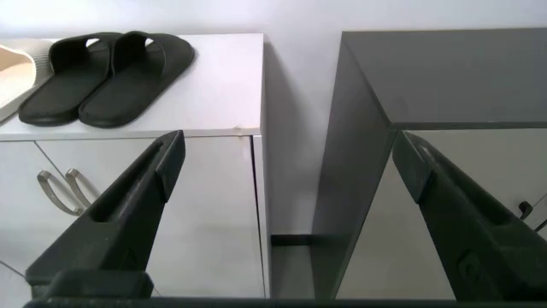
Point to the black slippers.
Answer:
(102, 73)

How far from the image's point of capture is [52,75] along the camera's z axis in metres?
0.435

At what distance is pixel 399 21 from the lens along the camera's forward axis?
620 mm
